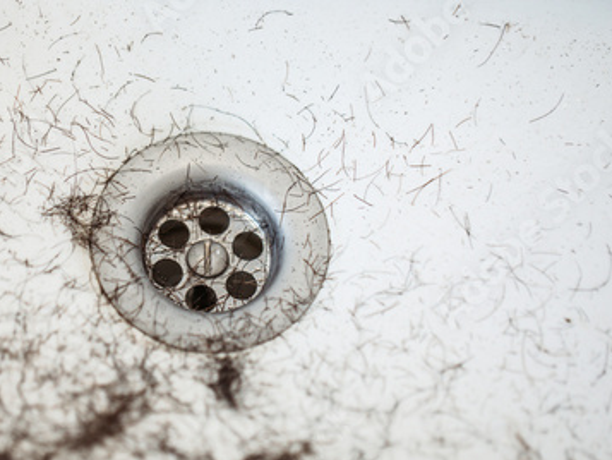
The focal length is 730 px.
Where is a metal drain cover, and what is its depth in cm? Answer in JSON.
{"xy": [210, 242], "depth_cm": 22.7}
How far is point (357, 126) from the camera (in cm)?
22.2
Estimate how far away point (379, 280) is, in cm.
21.3
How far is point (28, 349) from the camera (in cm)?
20.2
